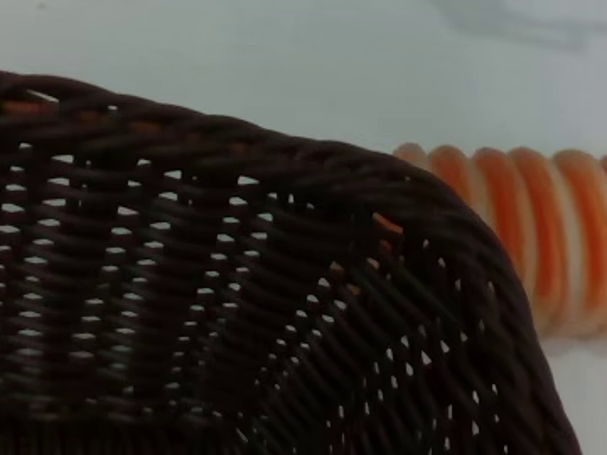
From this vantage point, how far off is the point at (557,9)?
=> Looks like 474 mm.
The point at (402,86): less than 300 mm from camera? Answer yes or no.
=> No
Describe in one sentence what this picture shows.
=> A dark brown woven basket fills much of the view, with a ridged orange and cream object partly behind it on a pale, plain background.
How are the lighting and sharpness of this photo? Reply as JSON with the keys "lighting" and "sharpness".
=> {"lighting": "dim", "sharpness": "slightly soft"}
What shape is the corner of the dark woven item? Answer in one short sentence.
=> Its corner is rounded.
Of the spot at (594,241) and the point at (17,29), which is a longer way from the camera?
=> The farther one is the point at (17,29).
